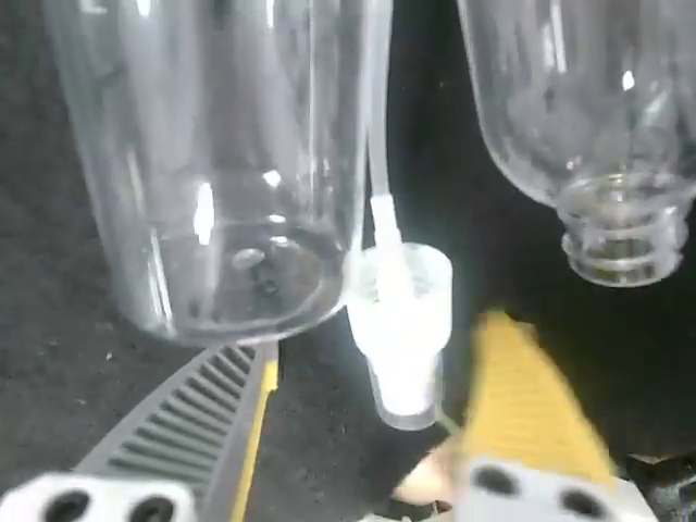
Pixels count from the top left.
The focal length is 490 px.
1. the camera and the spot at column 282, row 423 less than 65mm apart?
no
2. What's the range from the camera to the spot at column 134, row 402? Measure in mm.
137mm
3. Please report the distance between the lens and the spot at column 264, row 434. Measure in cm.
14.3cm
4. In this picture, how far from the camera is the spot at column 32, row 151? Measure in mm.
106mm
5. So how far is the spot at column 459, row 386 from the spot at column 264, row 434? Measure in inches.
2.2in
